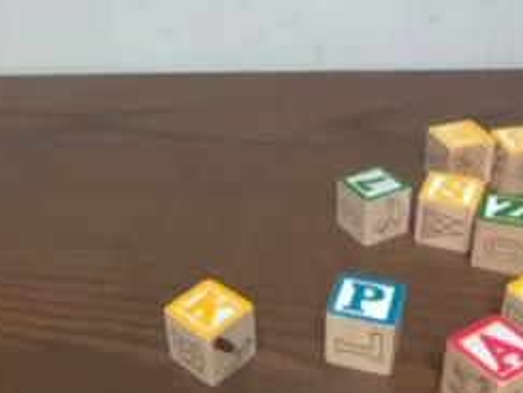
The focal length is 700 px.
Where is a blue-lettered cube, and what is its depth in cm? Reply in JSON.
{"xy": [366, 297], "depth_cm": 30.9}
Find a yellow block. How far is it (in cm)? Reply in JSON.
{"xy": [210, 306], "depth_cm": 31.6}
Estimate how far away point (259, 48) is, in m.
0.61
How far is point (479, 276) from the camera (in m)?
0.36
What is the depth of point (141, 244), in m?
0.41
